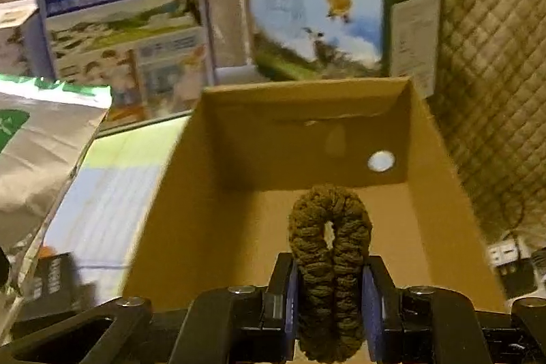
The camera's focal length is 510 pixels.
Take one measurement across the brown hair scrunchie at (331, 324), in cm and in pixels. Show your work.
Actual size ≈ 4.6 cm
Edge pixels: (329, 185), (329, 362)
Apparent size = 362 - 185 = 177 px
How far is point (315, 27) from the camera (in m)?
0.662
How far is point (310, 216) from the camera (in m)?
0.131
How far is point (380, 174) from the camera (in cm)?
54.5
